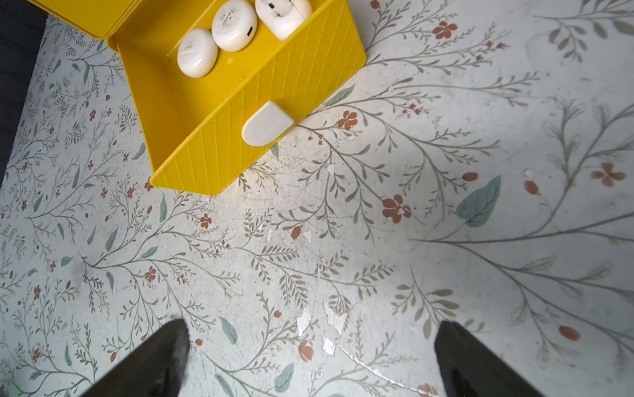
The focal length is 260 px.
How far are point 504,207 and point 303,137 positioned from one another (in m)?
0.153

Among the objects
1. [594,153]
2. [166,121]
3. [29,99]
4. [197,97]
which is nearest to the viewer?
[594,153]

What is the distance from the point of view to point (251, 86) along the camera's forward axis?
177 millimetres

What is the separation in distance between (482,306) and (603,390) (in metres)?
0.056

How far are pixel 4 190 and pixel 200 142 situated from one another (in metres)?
0.595

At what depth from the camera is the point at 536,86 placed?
163mm

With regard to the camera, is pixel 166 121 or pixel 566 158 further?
pixel 166 121

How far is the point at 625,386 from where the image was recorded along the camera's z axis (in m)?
0.133

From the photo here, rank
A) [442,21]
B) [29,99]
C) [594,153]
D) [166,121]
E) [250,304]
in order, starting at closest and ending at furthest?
1. [594,153]
2. [442,21]
3. [250,304]
4. [166,121]
5. [29,99]

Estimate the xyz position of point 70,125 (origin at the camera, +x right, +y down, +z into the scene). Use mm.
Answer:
(-407, -112, 425)

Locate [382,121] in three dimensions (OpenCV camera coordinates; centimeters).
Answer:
(5.0, -5.5, 20.2)

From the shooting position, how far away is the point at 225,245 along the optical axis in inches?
9.79

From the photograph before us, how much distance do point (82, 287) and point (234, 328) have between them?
9.81 inches

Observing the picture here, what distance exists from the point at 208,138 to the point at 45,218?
407 mm

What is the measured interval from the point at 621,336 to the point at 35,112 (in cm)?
81.8

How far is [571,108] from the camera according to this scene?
6.08 inches

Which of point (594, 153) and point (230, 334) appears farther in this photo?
point (230, 334)

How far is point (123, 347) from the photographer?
28.5 cm

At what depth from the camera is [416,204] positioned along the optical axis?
18.3cm

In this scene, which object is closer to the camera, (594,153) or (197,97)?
(594,153)

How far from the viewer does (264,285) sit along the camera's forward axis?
225mm

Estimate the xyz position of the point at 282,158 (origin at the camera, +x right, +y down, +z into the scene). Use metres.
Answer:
(-0.032, -0.034, 0.237)

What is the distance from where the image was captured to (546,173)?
0.156m
